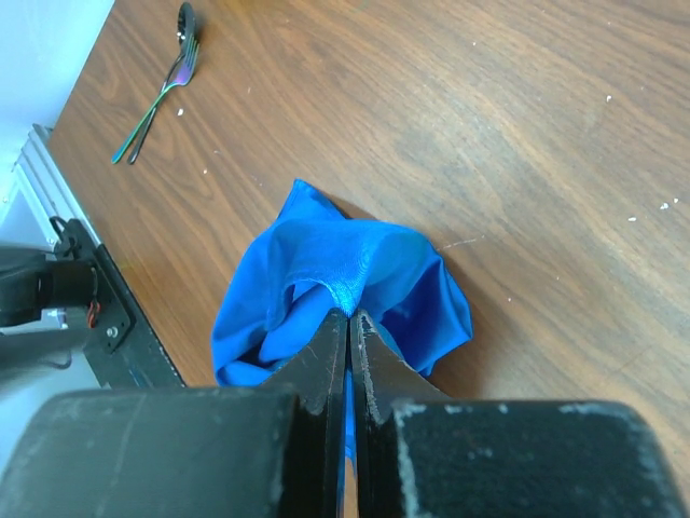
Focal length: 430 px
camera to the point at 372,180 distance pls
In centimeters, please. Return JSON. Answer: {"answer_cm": 37.9}
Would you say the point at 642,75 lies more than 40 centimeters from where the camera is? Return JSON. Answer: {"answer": false}
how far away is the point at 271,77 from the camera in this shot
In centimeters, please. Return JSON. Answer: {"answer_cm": 43.7}
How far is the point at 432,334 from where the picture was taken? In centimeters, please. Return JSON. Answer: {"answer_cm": 32.0}
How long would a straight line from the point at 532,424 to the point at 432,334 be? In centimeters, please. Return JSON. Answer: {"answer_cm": 29.4}
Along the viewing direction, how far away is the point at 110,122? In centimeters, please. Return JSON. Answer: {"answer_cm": 57.3}
